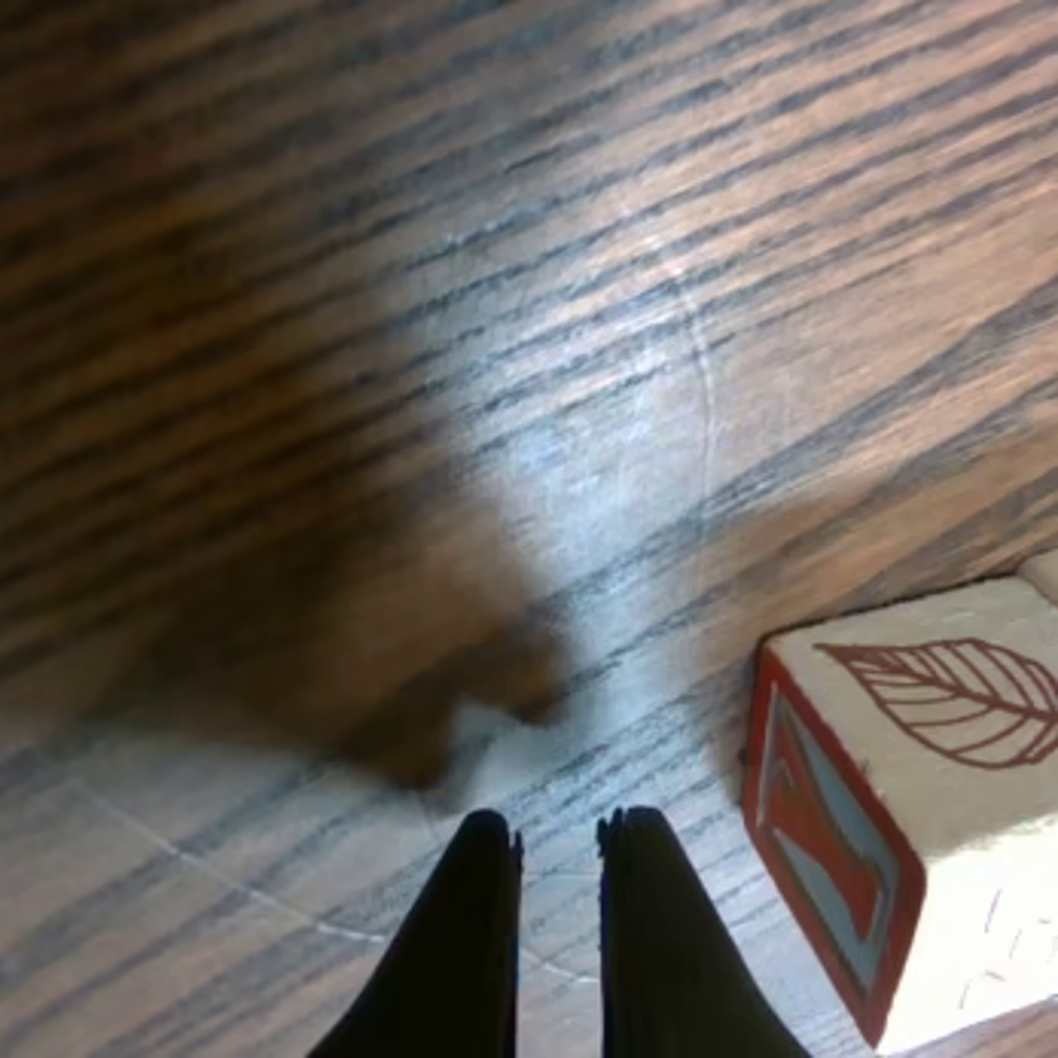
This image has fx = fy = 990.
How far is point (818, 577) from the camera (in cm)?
9.8
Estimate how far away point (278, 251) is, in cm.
6.5
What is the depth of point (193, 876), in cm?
9.5
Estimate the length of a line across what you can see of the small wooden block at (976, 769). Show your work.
Physical span ≈ 3.8 cm
Endpoints: (917, 602), (1056, 993)
Apparent span = sqrt((1056 - 917)^2 + (993 - 602)^2) = 415 px
